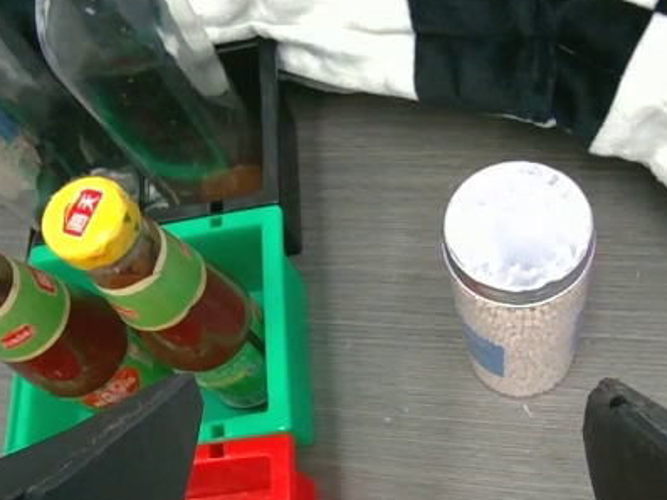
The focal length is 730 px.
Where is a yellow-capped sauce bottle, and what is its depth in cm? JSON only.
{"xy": [49, 329], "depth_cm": 30.5}
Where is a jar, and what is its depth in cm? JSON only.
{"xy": [519, 230], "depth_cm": 27.4}
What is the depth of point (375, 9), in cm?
36.9
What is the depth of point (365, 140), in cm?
48.0
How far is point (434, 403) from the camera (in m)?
0.41
